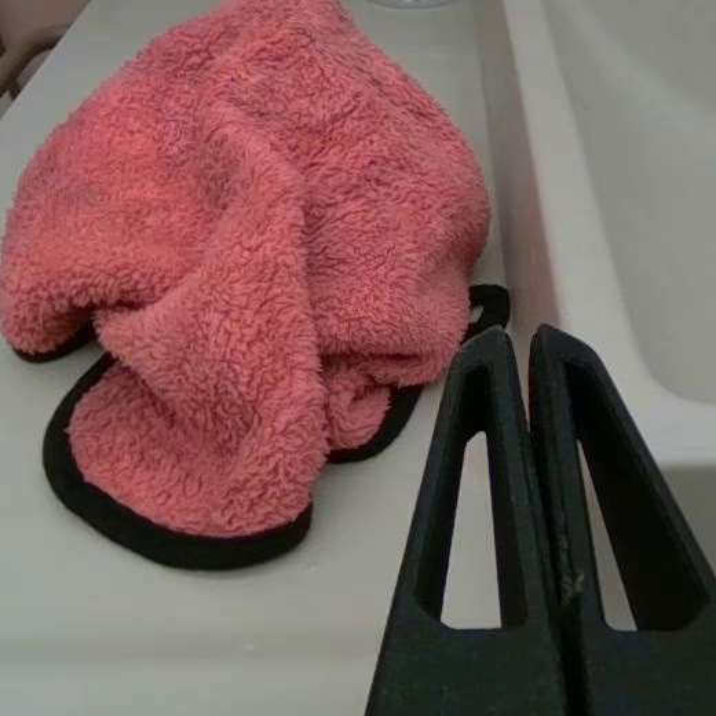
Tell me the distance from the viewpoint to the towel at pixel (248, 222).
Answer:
~21.2 centimetres
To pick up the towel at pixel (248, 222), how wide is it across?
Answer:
~15.1 centimetres
